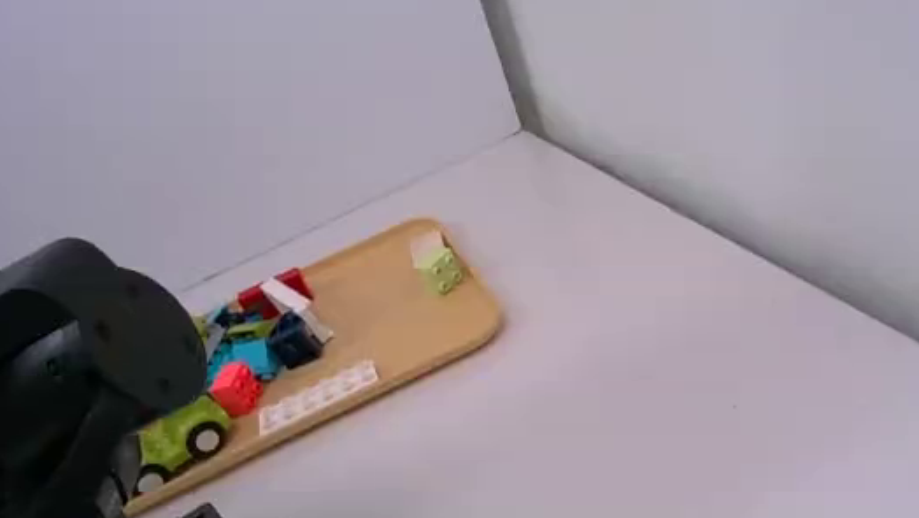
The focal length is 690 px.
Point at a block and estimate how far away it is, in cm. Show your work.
Position in the image: (237, 388)
Endpoints: (219, 370), (255, 406)
Size in the image = sqrt((255 - 219)^2 + (406 - 370)^2) = 51 px
True size ≈ 4.1 cm
Depth = focal length * true size / size in the image = 690 * 4.1 / 51 = 55.5 cm
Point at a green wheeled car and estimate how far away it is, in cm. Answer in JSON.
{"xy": [190, 436], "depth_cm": 51.2}
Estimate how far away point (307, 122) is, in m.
0.79
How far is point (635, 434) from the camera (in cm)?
41.4
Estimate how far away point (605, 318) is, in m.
0.52
